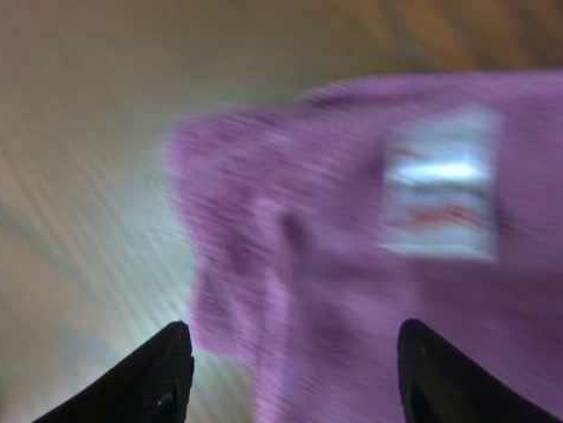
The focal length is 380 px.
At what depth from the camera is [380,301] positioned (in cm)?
15.1

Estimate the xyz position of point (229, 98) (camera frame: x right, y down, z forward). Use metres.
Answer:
(-0.021, -0.047, 0.157)

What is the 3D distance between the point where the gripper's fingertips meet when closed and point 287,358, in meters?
0.078

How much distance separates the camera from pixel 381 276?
0.149 metres

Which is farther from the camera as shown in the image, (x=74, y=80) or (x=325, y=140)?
(x=74, y=80)

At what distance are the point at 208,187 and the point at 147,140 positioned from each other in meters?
0.036

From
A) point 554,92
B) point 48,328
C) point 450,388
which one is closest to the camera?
point 450,388

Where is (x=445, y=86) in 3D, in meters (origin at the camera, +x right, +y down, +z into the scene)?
(0.057, -0.044, 0.131)

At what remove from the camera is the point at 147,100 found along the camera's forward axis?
0.169m

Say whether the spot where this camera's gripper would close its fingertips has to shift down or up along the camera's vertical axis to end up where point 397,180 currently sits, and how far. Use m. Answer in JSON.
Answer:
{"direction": "up", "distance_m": 0.046}

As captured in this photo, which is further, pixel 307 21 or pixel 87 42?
pixel 87 42

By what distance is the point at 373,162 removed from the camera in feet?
0.468

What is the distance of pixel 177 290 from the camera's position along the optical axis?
0.592 feet

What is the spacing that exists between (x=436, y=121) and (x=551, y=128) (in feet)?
0.120

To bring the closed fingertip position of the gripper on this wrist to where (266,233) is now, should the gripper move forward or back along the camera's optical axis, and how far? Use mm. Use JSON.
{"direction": "forward", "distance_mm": 65}

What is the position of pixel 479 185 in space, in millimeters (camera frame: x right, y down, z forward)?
(70, -9, 132)

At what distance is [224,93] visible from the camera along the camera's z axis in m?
0.157

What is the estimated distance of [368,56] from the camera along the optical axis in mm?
138

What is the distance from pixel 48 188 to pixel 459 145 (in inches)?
7.58

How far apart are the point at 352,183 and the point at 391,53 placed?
0.161 ft

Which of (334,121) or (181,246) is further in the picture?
(181,246)

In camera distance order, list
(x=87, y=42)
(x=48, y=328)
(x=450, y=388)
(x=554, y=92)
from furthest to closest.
(x=48, y=328) → (x=87, y=42) → (x=554, y=92) → (x=450, y=388)

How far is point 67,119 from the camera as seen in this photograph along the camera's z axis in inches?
7.26

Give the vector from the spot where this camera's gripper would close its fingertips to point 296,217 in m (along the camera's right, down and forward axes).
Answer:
(0.004, -0.032, 0.060)

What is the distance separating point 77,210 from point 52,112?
0.162ft

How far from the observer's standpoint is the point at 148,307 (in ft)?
0.615

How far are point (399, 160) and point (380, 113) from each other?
1.9 cm
